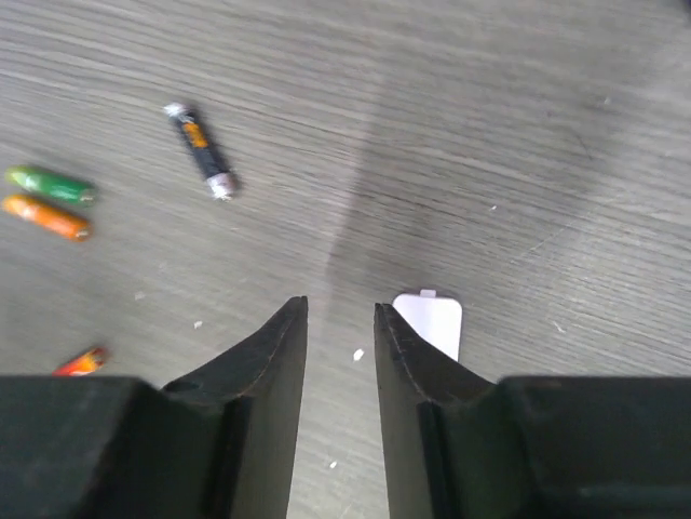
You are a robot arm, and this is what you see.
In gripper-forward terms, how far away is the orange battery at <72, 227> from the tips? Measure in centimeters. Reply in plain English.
The forward offset of the orange battery at <72, 227> from the gripper's fingertips along the gripper's axis is 5.6 cm.

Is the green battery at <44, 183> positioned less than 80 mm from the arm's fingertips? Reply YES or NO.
NO

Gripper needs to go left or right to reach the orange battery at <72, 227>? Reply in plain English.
The lateral correction needed for the orange battery at <72, 227> is to the left.

